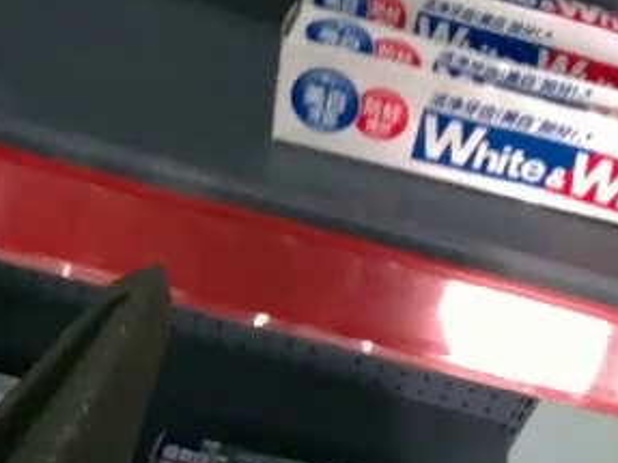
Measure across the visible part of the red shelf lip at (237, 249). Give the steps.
Actual size ≈ 4.0 cm
Opposite edges: (221, 314), (248, 212)
Apparent size = √((248 − 221)² + (314 − 212)²) = 106 px
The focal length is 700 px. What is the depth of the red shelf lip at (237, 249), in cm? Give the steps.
Depth = focal length × actual size / apparent size = 700 × 4.0 / 106 = 26.4 cm
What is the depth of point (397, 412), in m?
0.718
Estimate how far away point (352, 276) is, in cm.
25.9
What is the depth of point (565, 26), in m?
0.339
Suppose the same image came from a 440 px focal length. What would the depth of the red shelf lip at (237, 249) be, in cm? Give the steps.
Depth = focal length × actual size / apparent size = 440 × 4.0 / 106 = 16.6 cm
